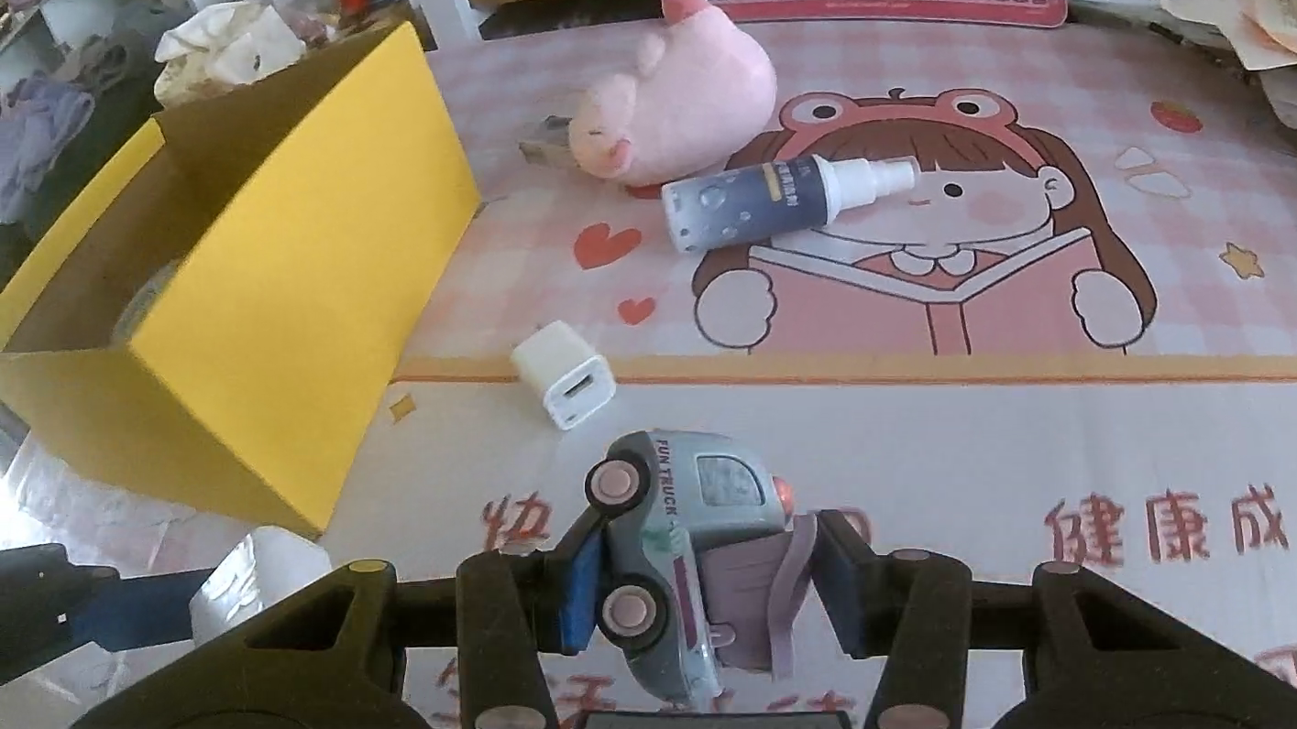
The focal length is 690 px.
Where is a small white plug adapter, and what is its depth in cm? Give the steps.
Pixel: (565, 386)
Opposite edges: (535, 332), (595, 413)
Size in pixels = √((595 - 535)² + (413 - 332)²) = 101 px
Actual size ≈ 3.9 cm
Distance = focal length × actual size / size in pixels = 690 × 3.9 / 101 = 26.6 cm
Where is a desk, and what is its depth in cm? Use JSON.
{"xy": [1055, 412], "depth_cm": 23.2}
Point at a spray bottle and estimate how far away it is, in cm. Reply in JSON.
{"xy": [780, 199], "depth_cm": 29.3}
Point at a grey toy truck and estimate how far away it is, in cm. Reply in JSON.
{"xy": [684, 559], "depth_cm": 12.1}
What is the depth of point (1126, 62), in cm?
39.4
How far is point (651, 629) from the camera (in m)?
0.112
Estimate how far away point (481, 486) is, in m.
0.250
